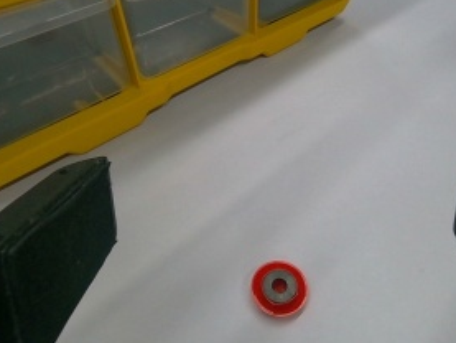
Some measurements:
Query: the red disc how wide
Reply in plain English.
Result: Edge to edge, the red disc spans 28 mm.
Query: Measure the straight-line distance from the organizer at (50, 48) to the red disc at (279, 284). Reply in plain English.
Result: The organizer at (50, 48) and the red disc at (279, 284) are 191 mm apart.
Query: What's the camera depth reading for the organizer at (50, 48)? Reply in plain English.
Result: Relative to the camera, the organizer at (50, 48) sits at a depth of 215 mm.
